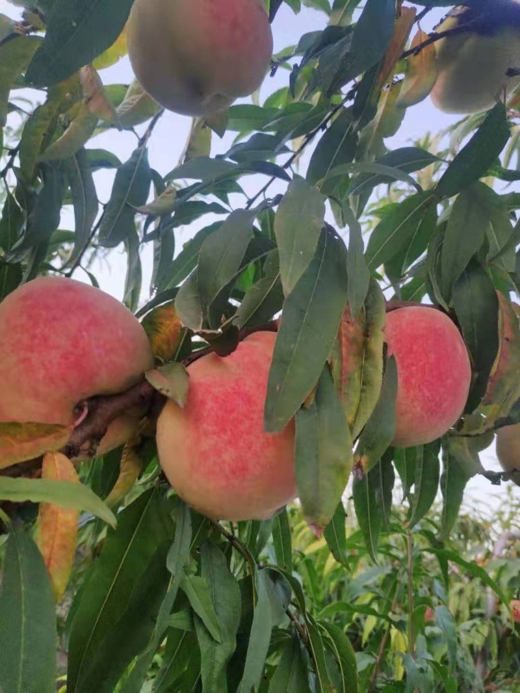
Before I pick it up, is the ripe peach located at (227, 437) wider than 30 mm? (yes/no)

Yes

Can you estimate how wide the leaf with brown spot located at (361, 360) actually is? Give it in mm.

I'd estimate 25 mm.

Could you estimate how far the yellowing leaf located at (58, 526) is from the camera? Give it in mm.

420 mm, roughly.

